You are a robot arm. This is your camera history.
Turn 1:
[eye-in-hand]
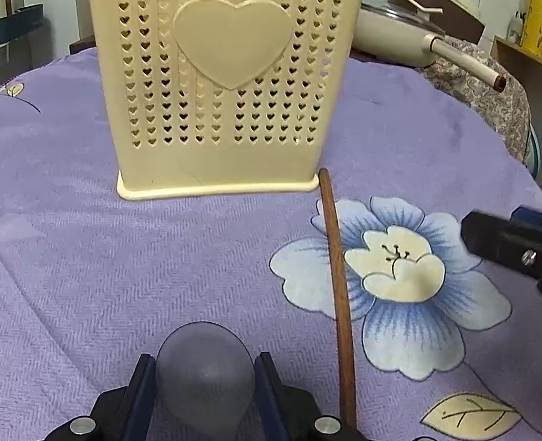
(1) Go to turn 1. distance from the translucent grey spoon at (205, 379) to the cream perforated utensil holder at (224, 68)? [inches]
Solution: 5.6 in
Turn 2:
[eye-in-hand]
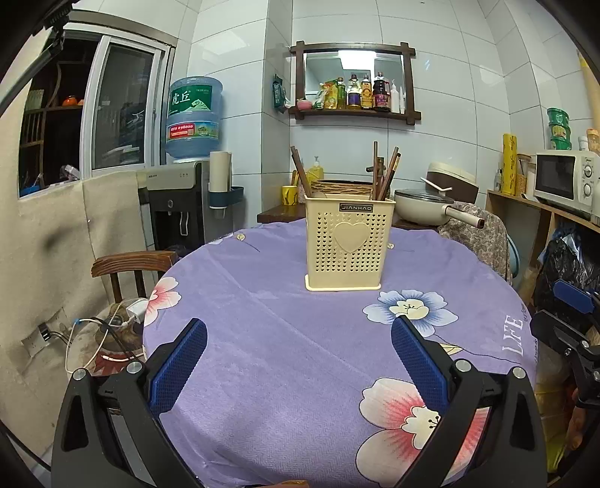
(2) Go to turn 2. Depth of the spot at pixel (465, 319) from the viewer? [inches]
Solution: Its depth is about 10.8 in.
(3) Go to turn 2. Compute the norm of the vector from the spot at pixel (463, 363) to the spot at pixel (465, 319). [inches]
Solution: 11.5 in
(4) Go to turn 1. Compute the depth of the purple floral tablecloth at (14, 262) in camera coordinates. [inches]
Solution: About 5.7 in.
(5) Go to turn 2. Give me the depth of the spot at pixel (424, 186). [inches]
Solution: It's 46.4 in away.
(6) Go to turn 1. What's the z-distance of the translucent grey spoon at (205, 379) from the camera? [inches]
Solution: Around 4.4 in.
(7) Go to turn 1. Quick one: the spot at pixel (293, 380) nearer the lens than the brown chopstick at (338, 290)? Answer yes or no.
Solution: yes
